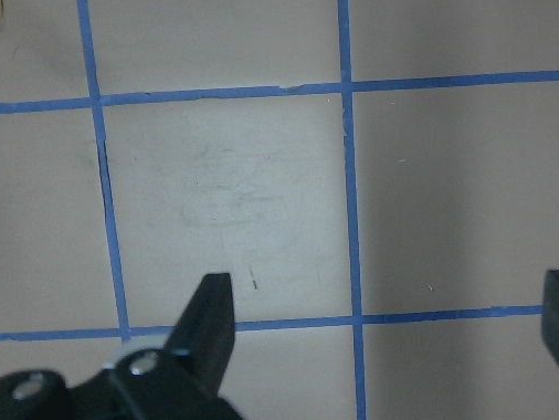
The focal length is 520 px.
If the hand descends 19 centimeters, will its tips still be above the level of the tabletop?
Yes.
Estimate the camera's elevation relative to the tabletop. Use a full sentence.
The lens's height over the tabletop is 49.7 centimeters.
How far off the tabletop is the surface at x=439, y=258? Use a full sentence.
Relative to the tabletop, the height of the surface at x=439, y=258 is 0.0 centimeters.
